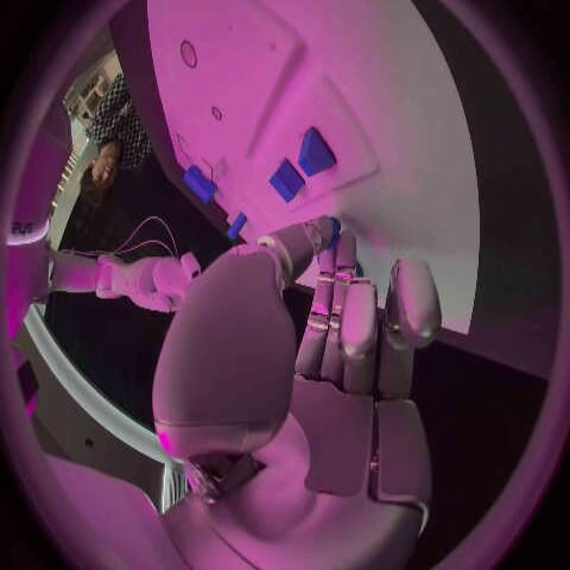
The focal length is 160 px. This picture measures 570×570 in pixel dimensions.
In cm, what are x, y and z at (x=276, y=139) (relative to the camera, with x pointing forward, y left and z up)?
(10.1, 0.8, 8.6)

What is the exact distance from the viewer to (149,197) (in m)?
0.469

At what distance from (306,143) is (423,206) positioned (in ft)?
0.246

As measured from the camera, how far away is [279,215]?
0.645 feet

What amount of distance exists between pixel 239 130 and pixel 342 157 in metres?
0.091

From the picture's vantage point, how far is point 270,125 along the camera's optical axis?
0.093 m

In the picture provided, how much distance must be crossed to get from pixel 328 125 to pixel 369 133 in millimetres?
23

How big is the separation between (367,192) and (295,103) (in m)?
0.065

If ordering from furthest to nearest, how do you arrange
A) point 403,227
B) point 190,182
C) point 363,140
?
1. point 190,182
2. point 403,227
3. point 363,140

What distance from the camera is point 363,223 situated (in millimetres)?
119

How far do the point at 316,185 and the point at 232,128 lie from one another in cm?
8.8

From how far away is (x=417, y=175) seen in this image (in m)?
0.062

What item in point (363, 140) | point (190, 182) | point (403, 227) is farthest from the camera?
point (190, 182)

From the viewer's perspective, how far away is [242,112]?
0.300 ft

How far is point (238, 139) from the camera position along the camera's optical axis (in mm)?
121

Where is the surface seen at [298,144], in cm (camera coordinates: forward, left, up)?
(9.1, -0.7, 7.4)

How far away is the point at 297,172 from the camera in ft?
0.364

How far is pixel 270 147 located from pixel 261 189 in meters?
0.063

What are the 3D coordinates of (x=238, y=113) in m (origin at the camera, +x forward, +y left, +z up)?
(0.094, 0.038, 0.106)

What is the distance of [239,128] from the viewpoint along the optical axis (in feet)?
0.356

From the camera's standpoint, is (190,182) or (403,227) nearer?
(403,227)

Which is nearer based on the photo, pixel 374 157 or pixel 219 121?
pixel 374 157

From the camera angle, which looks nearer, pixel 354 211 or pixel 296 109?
pixel 296 109
